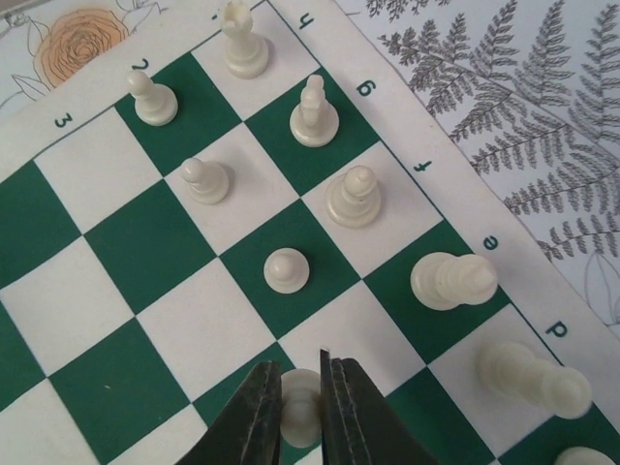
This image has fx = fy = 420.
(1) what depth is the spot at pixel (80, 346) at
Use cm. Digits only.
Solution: 14.7
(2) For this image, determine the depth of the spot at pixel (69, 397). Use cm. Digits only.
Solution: 14.4
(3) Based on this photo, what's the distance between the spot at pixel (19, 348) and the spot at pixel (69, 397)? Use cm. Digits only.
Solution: 2.6
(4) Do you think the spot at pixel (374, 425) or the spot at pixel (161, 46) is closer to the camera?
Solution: spot at pixel (374, 425)
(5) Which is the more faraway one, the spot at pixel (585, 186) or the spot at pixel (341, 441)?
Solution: spot at pixel (585, 186)
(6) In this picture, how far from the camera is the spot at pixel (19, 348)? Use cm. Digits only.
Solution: 14.7
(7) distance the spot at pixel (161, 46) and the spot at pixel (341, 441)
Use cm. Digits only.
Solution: 16.0
